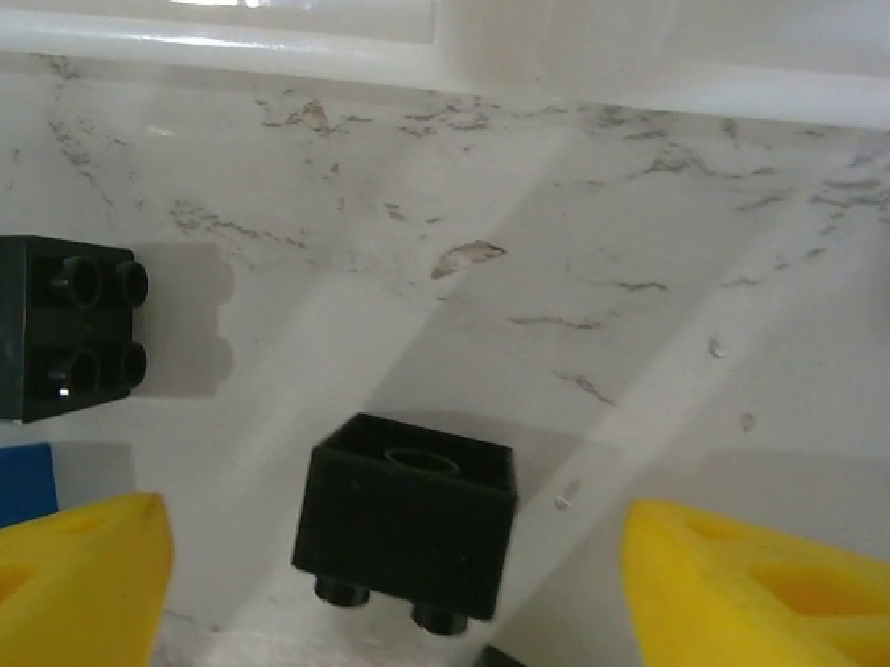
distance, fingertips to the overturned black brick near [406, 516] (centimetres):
0.4
